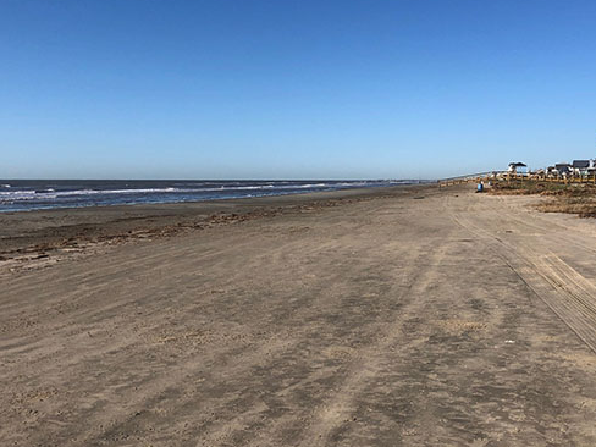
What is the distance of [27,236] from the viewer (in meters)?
19.7

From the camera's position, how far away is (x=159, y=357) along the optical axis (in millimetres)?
5827

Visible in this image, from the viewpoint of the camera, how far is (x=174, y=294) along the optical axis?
354 inches

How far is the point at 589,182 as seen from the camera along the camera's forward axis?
185 feet

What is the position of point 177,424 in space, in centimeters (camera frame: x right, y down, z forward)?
(-87, 149, 417)

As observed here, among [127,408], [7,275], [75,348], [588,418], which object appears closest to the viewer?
[588,418]

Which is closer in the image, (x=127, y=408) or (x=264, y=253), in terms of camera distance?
(x=127, y=408)

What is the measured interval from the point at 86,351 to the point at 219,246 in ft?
29.7

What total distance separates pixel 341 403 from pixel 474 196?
4124cm

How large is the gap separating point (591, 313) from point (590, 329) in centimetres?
79

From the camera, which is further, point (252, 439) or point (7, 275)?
point (7, 275)

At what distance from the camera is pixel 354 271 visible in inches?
409

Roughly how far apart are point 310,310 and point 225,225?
14.9 meters

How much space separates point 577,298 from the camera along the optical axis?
24.7 feet

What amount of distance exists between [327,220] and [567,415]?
19135 mm

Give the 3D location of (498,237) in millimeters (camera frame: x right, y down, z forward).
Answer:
(5761, 413, 14917)

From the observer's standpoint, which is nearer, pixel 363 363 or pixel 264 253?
pixel 363 363

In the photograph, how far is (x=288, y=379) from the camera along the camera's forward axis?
4993 mm

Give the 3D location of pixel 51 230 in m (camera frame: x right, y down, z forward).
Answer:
(-9.33, 0.25, 21.97)

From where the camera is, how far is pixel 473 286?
342 inches

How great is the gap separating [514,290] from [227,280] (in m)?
5.04

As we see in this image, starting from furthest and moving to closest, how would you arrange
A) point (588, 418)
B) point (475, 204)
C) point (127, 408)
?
point (475, 204)
point (127, 408)
point (588, 418)

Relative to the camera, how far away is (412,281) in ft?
30.4
